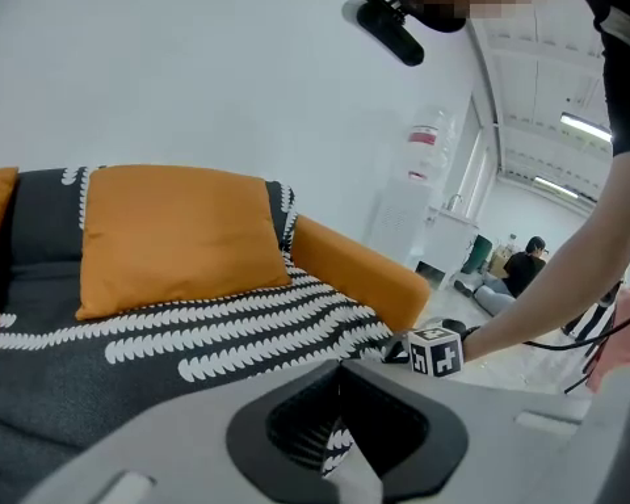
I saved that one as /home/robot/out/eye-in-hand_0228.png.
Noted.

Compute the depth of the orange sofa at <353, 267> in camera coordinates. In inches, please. It's roughly 23.3 inches from the lens.
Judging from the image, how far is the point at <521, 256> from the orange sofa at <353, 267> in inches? roughly 93.4 inches
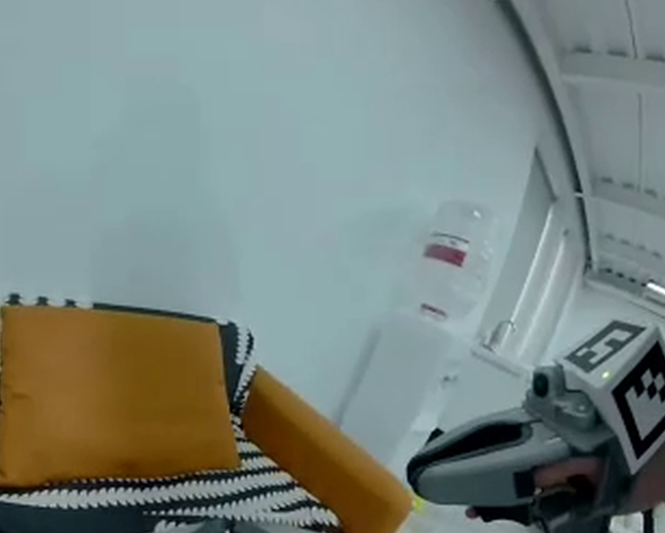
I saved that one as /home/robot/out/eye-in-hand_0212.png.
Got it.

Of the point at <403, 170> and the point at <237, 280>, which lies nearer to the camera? The point at <237, 280> is closer.
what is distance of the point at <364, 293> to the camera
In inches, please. I'd say 55.8 inches.
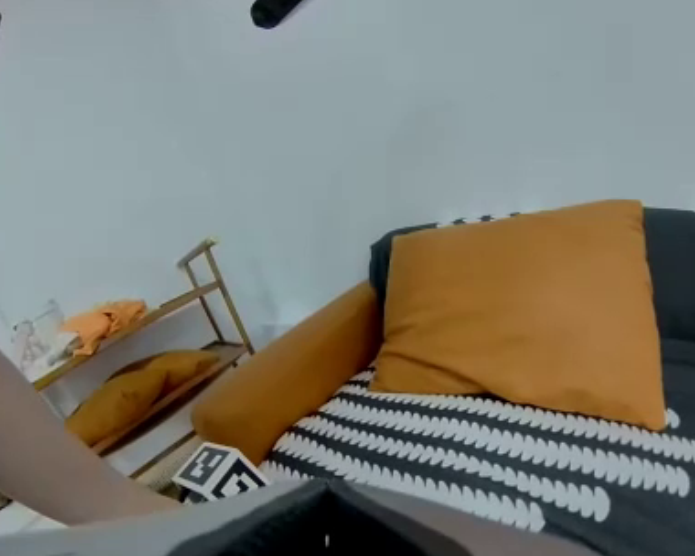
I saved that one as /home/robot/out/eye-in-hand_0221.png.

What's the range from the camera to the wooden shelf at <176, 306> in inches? It's 27.9 inches away.
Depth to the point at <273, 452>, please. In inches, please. Depth: 16.5 inches.
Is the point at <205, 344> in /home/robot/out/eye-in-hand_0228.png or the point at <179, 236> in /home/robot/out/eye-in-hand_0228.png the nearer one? The point at <205, 344> in /home/robot/out/eye-in-hand_0228.png, it seems.
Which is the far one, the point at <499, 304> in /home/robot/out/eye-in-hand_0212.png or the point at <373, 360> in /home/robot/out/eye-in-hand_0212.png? The point at <499, 304> in /home/robot/out/eye-in-hand_0212.png is further.
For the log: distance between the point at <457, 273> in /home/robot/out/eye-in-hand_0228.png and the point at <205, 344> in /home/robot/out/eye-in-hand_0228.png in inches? It's about 116.2 inches.
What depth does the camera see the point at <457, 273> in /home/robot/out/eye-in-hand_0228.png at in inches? That's 91.7 inches.
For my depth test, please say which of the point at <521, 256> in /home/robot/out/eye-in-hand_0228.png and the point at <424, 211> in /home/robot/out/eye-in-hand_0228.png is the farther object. The point at <521, 256> in /home/robot/out/eye-in-hand_0228.png is farther.
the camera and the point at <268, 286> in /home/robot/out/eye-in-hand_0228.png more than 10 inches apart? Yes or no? yes
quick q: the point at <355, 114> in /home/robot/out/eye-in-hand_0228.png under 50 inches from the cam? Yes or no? yes
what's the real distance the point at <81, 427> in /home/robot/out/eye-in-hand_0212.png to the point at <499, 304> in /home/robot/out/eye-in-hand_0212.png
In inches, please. Roughly 128.8 inches.
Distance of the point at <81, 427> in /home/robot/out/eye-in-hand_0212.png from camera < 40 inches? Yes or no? yes
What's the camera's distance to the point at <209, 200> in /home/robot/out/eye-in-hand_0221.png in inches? 43.2 inches.
